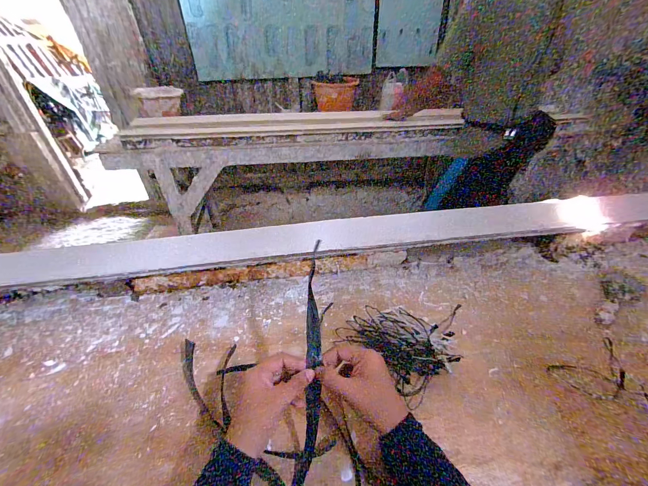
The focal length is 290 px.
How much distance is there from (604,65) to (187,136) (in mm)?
1453

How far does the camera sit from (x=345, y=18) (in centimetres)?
207.4

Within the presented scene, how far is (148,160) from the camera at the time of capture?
4.519ft

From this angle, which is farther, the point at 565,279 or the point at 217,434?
the point at 565,279

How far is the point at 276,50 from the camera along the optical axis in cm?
219.6

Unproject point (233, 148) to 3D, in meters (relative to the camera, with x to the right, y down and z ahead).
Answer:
(-0.448, -0.465, 1.444)

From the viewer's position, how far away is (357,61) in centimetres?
219.5

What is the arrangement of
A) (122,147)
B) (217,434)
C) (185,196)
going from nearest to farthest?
(217,434), (122,147), (185,196)

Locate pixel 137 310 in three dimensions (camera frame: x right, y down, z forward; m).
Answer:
(-0.354, 0.129, 0.556)

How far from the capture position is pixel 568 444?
0.37m

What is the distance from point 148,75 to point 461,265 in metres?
2.38

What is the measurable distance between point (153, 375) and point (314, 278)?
320 mm

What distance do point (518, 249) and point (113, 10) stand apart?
244.4 cm

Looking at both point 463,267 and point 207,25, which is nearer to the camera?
point 463,267

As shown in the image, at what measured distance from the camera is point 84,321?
53.7 centimetres

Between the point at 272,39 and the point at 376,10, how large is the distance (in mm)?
757

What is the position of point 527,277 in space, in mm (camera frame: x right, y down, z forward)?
(432, 72, 621)

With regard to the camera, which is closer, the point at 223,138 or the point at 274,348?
the point at 274,348

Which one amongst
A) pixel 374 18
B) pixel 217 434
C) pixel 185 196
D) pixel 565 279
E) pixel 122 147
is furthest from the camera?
pixel 374 18

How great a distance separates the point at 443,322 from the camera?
20.62 inches

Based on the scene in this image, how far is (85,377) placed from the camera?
450mm

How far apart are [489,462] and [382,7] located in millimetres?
2494

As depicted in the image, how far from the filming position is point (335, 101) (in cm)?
185.4
